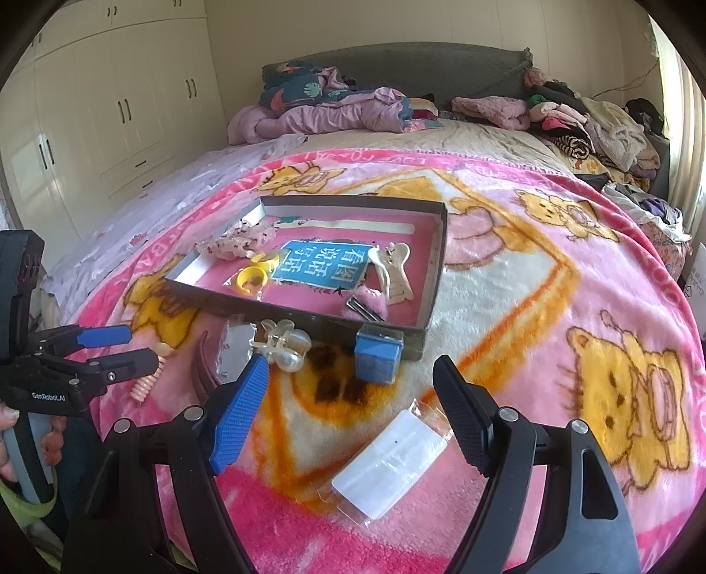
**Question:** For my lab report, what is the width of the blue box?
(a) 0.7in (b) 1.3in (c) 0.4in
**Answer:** (b)

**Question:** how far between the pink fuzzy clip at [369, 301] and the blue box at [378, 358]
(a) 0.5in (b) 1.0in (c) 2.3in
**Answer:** (c)

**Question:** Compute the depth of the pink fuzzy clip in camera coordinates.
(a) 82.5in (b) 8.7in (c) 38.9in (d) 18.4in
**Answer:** (b)

